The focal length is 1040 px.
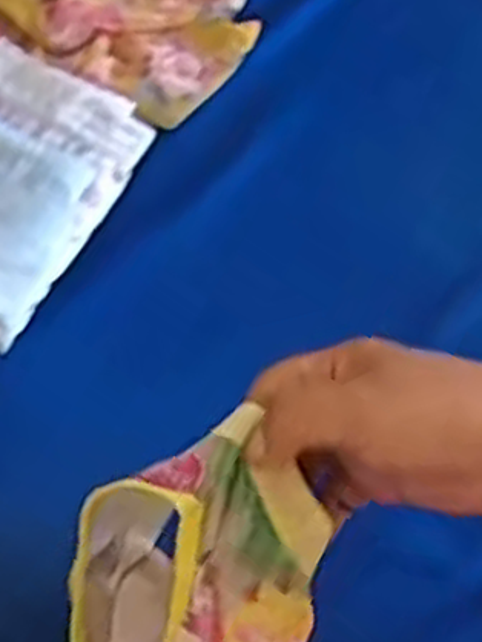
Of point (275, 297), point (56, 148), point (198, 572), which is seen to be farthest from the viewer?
point (275, 297)

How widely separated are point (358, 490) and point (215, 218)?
235mm

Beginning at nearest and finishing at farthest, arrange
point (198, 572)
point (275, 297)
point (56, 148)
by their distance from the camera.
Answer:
1. point (198, 572)
2. point (56, 148)
3. point (275, 297)

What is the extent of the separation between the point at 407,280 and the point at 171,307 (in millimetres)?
143

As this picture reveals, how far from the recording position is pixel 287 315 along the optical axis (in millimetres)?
626

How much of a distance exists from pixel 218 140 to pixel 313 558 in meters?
0.301

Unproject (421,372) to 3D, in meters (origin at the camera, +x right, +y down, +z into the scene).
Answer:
(0.068, 0.019, 0.391)

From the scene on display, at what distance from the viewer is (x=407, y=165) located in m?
0.632

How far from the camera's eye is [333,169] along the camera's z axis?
635 mm

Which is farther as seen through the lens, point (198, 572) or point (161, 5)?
point (161, 5)

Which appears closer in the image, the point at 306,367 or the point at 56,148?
the point at 306,367

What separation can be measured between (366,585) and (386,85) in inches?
12.32

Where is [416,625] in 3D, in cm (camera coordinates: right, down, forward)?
(7.9, 13.8, 46.6)

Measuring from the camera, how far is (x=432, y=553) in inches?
18.79

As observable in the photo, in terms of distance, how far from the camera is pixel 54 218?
0.560 meters

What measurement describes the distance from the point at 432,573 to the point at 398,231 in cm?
23.1

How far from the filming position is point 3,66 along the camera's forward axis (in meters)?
0.601

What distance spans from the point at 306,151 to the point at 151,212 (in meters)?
0.102

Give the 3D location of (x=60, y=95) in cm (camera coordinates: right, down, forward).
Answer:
(-10.0, -12.5, 59.1)

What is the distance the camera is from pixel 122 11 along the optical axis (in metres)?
0.639

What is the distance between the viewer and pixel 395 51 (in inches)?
25.14

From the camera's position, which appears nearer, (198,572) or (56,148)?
(198,572)

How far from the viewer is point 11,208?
0.554 metres
